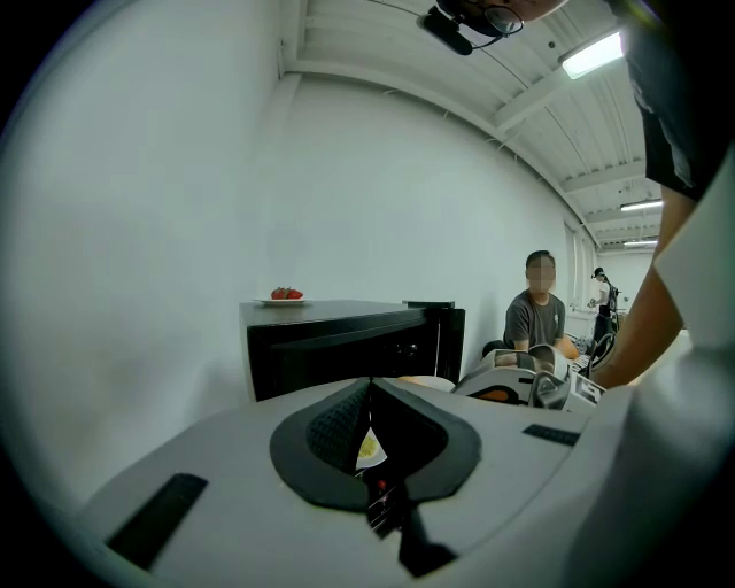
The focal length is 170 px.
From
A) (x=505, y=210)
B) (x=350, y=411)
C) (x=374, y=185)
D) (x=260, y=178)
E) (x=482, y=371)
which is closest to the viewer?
(x=350, y=411)

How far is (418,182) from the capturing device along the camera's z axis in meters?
1.038

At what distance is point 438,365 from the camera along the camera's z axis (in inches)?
15.28

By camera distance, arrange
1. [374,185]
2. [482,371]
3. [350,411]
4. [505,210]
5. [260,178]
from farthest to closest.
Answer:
[505,210], [374,185], [260,178], [482,371], [350,411]

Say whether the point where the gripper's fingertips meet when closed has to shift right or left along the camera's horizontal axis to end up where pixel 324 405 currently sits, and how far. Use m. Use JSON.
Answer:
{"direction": "left", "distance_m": 0.029}

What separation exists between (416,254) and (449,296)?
0.388 m

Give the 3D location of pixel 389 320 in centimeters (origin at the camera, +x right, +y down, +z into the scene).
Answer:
(3.5, 4.4, 27.5)

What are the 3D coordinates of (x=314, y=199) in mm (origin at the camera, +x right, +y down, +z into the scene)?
(-295, -515, 855)

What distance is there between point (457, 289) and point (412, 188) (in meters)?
0.761

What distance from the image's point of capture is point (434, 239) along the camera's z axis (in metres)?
1.087

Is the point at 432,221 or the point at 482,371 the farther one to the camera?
the point at 432,221

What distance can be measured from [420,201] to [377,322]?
1.080 m

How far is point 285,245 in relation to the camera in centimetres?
82.1

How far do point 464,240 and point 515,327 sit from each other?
0.697 meters

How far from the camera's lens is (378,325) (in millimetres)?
257

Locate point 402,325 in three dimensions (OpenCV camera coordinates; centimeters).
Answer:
(6.0, 5.6, 29.9)

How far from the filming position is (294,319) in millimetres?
191

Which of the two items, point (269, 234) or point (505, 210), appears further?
point (505, 210)

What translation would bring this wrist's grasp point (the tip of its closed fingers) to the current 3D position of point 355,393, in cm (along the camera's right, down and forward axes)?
(-1.5, 0.2, -2.2)

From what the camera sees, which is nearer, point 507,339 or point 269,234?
point 269,234

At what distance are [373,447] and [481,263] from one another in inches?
54.65

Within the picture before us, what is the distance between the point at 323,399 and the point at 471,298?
54.37 inches

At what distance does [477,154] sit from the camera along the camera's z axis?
120.6 cm

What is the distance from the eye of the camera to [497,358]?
0.194 metres

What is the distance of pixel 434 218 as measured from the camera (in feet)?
3.549

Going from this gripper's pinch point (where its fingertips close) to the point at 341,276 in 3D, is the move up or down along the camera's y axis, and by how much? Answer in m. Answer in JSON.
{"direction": "up", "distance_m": 0.147}

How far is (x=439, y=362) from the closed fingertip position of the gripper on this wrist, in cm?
34.0
